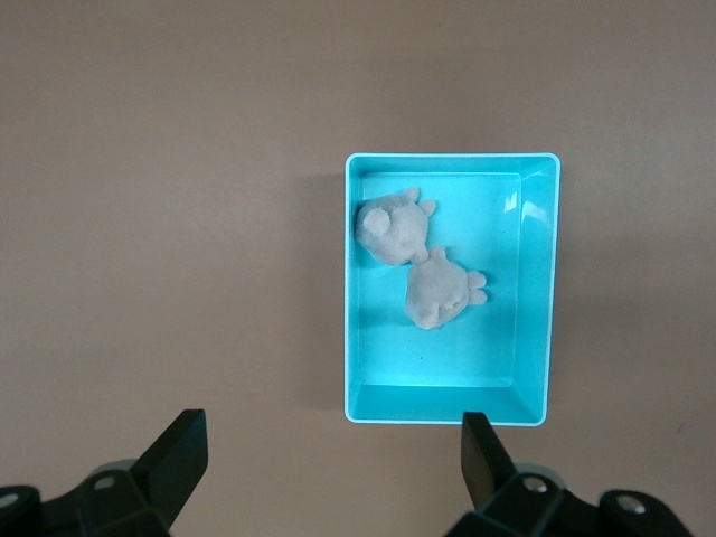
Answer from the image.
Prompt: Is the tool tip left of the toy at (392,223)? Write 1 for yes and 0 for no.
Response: 1

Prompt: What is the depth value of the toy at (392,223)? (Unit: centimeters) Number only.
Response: 52.5

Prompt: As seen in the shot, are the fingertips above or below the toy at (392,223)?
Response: below

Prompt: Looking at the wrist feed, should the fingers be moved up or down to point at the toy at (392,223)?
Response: up

